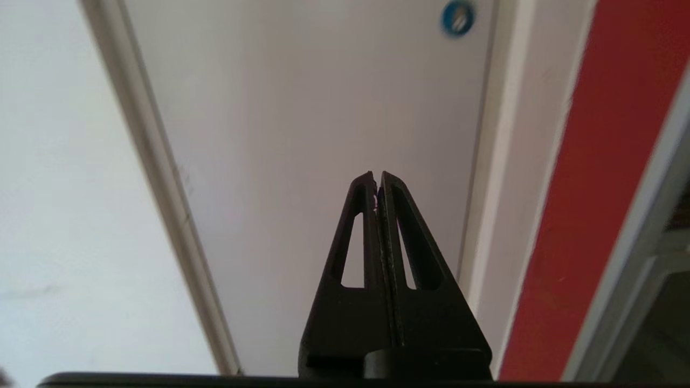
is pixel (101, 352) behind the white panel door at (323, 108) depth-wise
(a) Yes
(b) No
a

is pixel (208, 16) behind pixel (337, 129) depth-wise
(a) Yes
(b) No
b

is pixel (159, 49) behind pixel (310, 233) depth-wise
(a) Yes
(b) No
b

